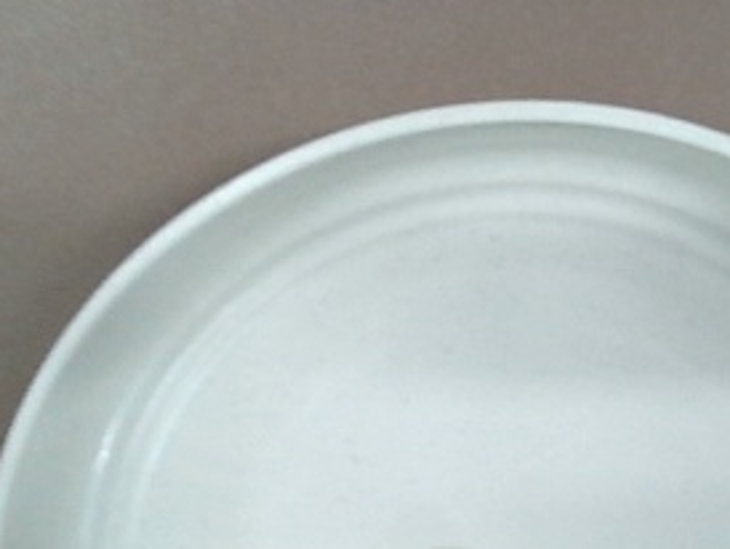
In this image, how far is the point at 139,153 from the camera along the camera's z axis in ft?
0.648

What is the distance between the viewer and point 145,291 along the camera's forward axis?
0.589 ft

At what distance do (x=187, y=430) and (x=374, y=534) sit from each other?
4.1 cm

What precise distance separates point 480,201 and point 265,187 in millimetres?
37

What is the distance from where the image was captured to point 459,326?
0.191 metres

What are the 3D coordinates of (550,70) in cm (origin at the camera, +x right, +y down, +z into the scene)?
(3.4, -3.6, 18.9)

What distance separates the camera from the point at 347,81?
19.2cm

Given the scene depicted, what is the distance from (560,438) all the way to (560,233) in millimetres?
40

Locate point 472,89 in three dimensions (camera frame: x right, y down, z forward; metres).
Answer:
(0.020, -0.033, 0.191)

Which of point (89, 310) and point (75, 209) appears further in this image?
point (75, 209)

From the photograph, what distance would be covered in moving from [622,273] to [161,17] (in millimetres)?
93

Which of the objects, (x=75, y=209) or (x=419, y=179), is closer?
(x=419, y=179)

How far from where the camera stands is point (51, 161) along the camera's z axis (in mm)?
199

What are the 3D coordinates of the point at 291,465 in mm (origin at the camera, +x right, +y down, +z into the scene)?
(-14, 37, 198)

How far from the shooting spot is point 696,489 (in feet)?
0.631

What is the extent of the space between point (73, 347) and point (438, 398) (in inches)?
2.56

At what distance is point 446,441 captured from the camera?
19.5cm

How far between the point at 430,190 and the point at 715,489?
0.263 feet

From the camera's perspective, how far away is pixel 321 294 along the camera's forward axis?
7.46 inches

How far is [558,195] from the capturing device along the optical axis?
7.13 inches
